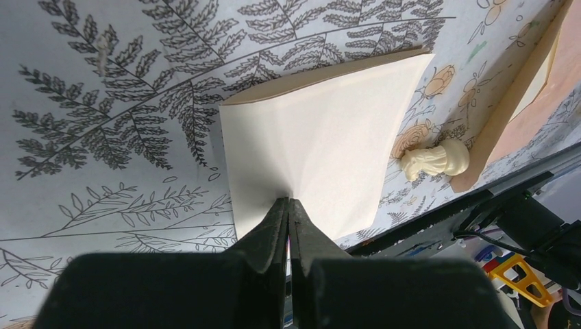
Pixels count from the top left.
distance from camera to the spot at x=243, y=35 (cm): 8.5
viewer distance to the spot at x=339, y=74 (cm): 10.9
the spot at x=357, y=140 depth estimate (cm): 14.5
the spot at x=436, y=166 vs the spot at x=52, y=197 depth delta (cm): 9.7
